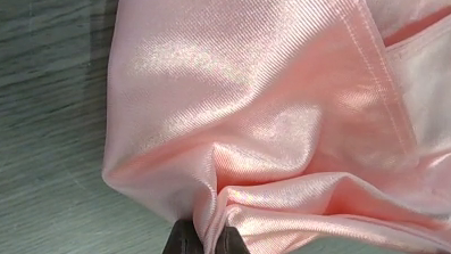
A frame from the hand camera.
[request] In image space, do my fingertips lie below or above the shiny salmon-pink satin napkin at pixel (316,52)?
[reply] Below.
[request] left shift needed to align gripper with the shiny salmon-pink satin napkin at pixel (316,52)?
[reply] No.
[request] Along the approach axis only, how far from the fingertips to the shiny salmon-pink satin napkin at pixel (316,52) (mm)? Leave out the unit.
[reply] 40
